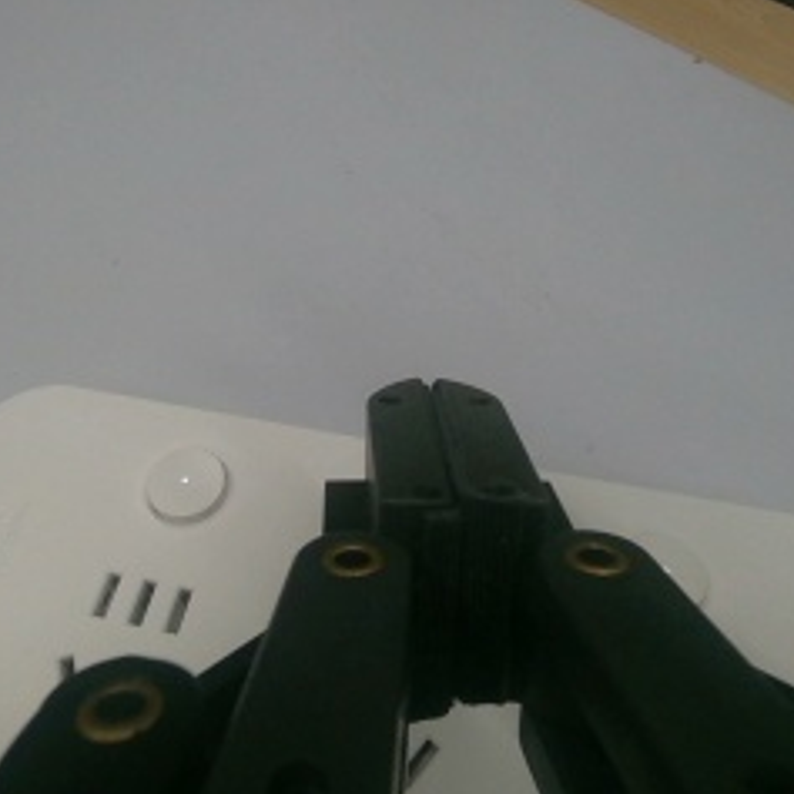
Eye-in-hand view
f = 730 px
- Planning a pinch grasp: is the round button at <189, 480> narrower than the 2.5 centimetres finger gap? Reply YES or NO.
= YES
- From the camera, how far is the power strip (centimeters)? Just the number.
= 13
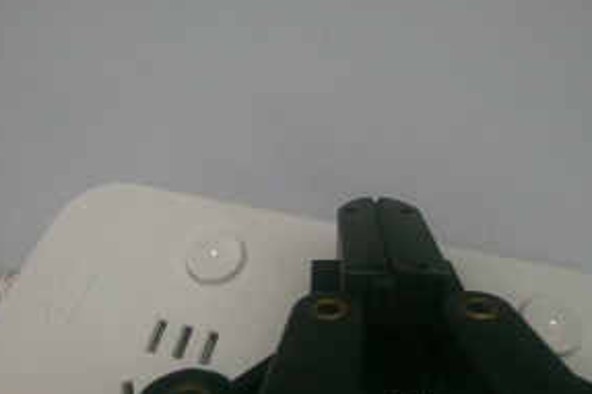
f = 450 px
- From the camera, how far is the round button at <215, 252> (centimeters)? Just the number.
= 11
